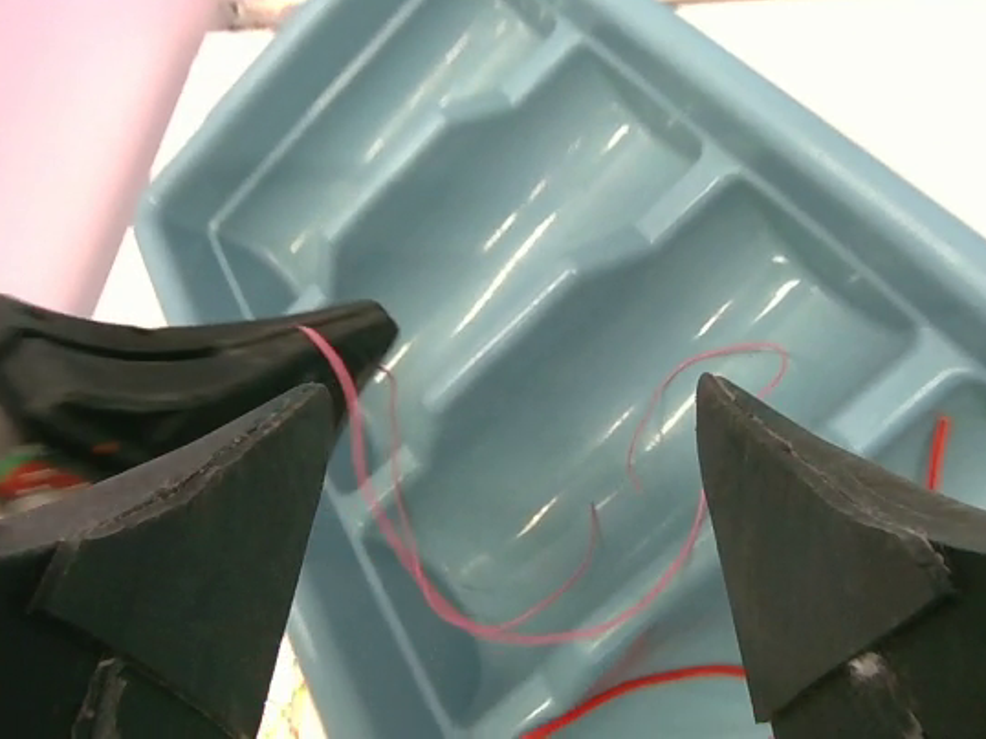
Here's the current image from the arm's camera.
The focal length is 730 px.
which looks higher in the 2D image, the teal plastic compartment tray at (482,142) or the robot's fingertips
the teal plastic compartment tray at (482,142)
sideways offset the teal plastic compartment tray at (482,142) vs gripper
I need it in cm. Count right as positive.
-2.2
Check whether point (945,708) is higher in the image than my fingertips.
no
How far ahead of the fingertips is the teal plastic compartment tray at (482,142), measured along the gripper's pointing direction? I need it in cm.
23.3
